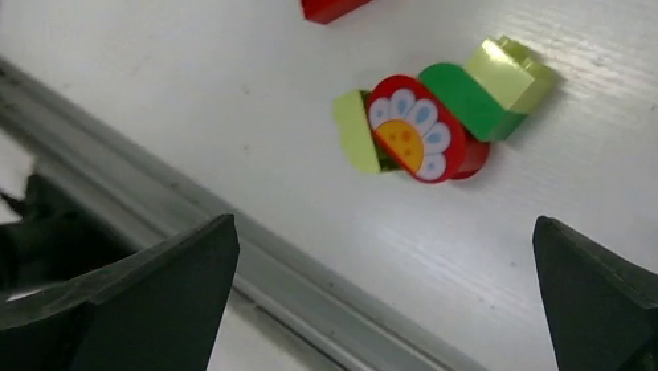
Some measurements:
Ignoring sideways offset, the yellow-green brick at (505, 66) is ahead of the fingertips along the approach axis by 10 cm.
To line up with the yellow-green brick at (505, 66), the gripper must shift right.
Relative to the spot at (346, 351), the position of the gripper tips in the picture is higher.
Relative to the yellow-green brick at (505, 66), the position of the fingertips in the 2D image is lower.
